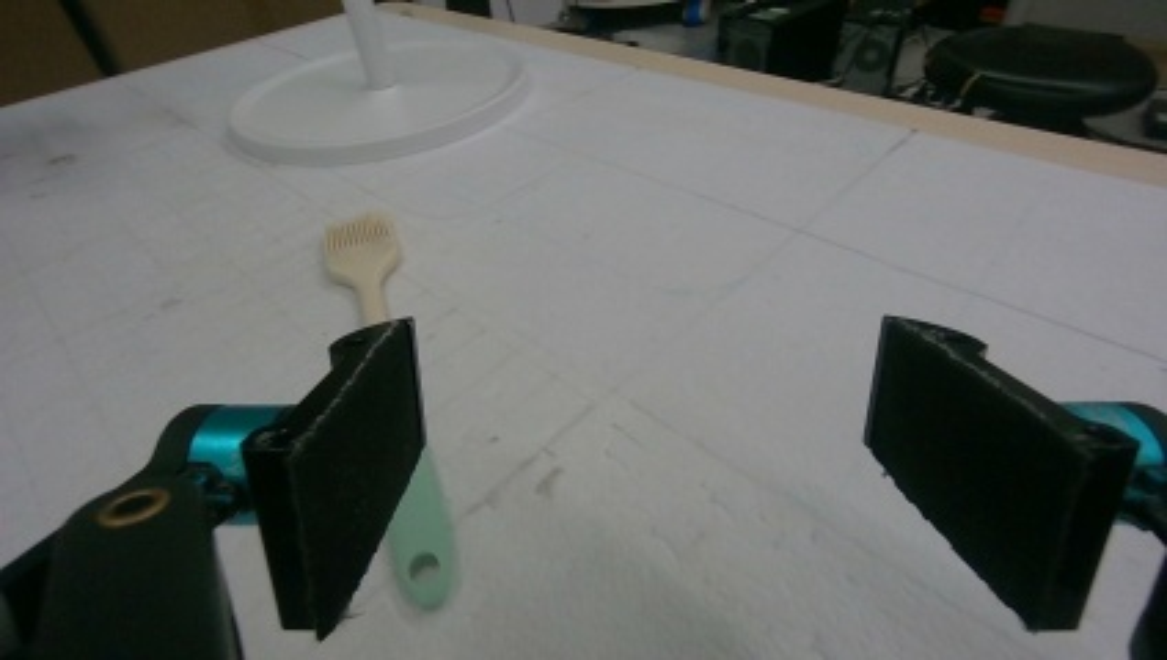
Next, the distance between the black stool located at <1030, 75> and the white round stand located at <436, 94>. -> 91.0 cm.
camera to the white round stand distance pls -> 40.5 cm.
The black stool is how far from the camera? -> 86.8 cm.
